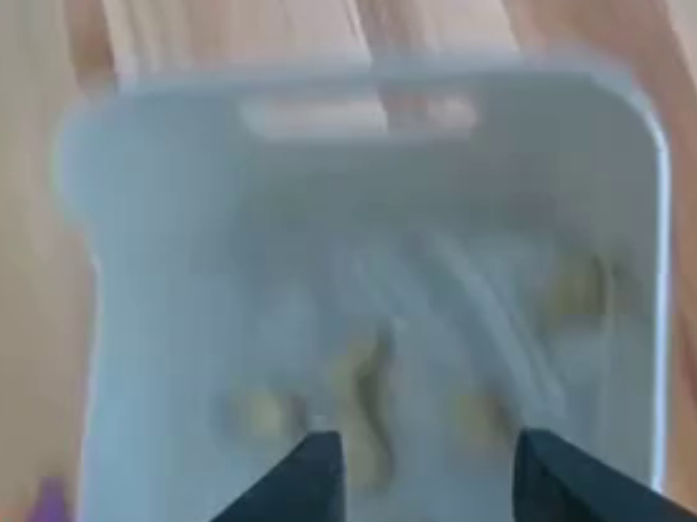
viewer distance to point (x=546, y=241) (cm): 24.0
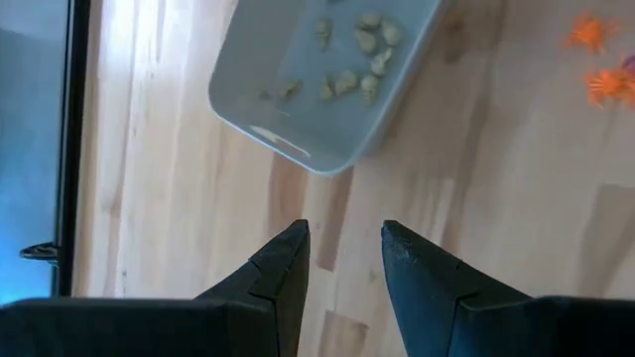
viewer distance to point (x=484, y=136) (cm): 25.6
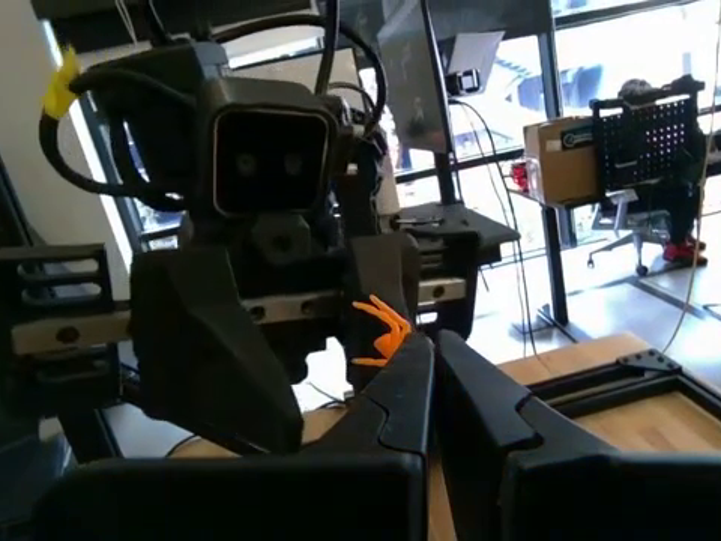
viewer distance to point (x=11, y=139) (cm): 325.9
